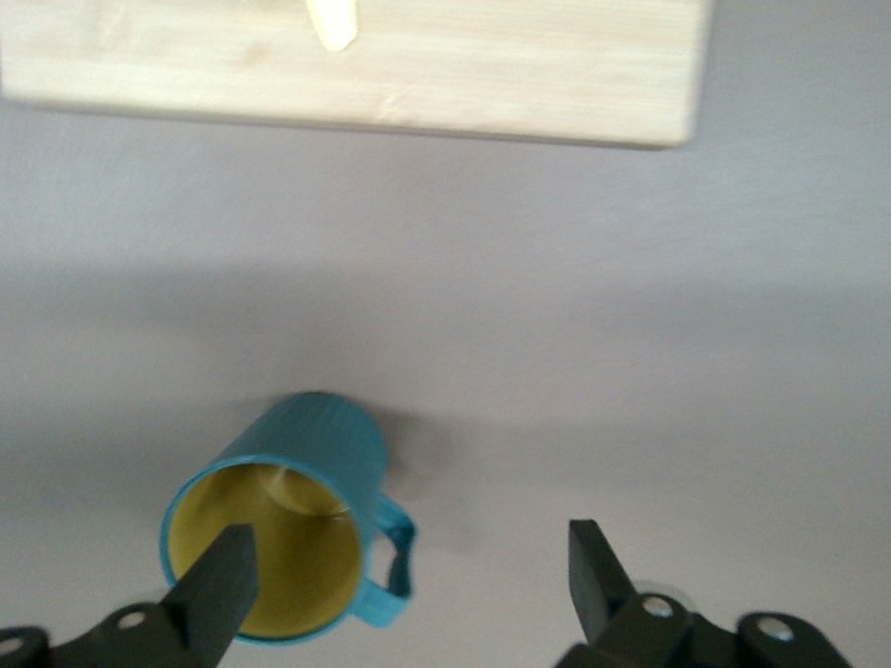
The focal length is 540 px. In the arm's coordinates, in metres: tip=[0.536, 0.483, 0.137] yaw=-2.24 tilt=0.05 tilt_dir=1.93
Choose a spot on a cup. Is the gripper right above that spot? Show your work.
Cup: at (300, 522)
Going straight down, the gripper lands at: (434, 403)
Error right in the image ≈ -0.072 m
Error up in the image ≈ -0.058 m
Image right, in the arm's axes = (cos(yaw), sin(yaw)) = (cos(-2.24), sin(-2.24)) = (-0.620, -0.784)
Image up, in the arm's axes = (-sin(yaw), cos(yaw)) = (0.784, -0.620)
Move = error right × image right + error up × image up = -0.072 × (-0.620, -0.784) + (-0.058) × (0.784, -0.620) = (-0.001, 0.092) m
Target = tip + move = (0.536, 0.483) + (-0.001, 0.092) = (0.535, 0.575) m
Distance to move = √((-0.001)² + 0.092²) = 0.092 m
Lined up (within 0.02 m)? 0.092 ≥ 0.02, so no
